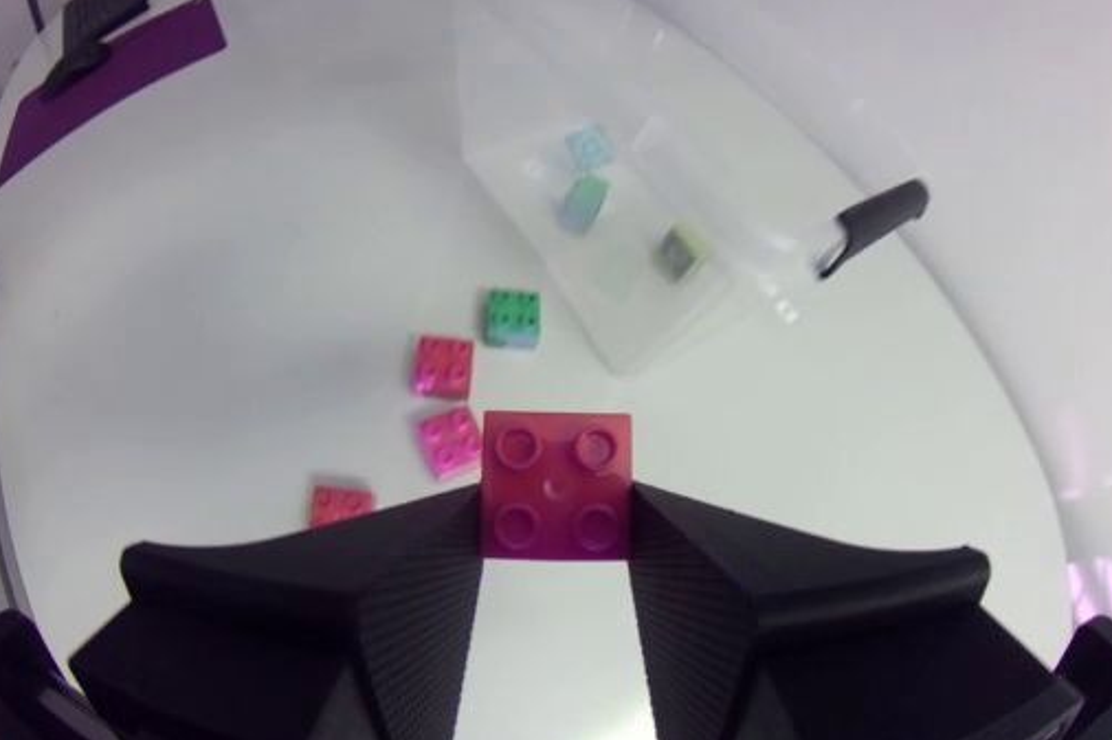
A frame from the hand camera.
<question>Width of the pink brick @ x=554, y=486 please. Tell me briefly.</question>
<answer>Close to 0.030 m.</answer>
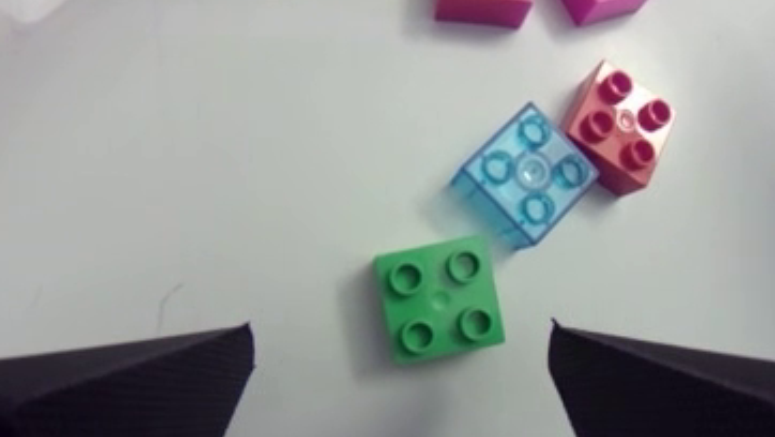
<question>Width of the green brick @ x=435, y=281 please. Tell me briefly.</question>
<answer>Close to 0.032 m.</answer>
